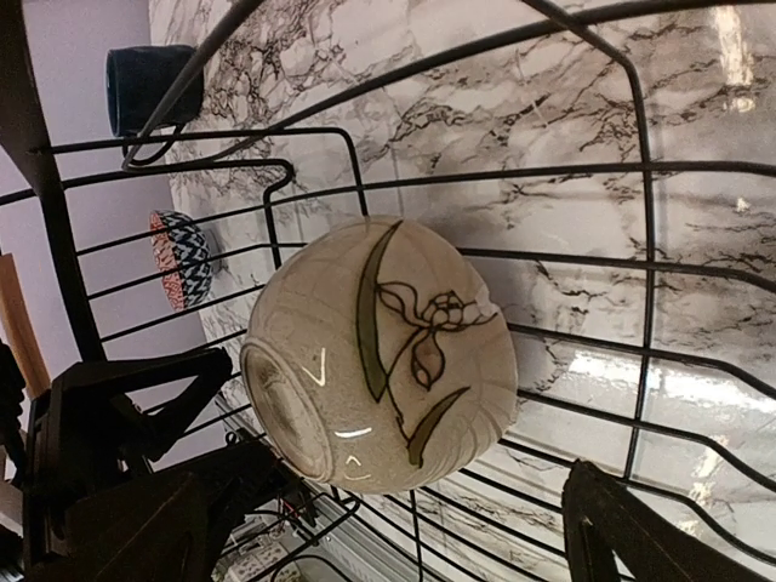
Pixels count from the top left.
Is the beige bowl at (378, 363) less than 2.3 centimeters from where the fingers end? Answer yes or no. no
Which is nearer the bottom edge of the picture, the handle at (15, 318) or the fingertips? the fingertips
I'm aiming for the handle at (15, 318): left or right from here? left
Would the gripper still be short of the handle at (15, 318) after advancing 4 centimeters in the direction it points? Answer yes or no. yes
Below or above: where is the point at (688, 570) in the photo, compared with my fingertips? below
